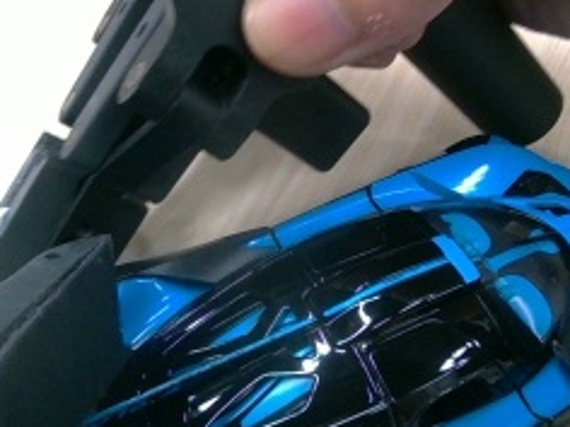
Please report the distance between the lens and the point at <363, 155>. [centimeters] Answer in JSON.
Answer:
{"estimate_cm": 16.3}
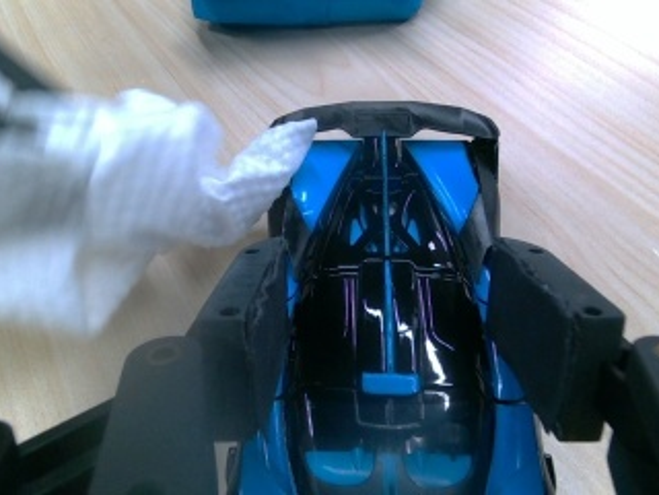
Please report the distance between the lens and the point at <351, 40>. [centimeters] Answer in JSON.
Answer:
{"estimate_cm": 21.8}
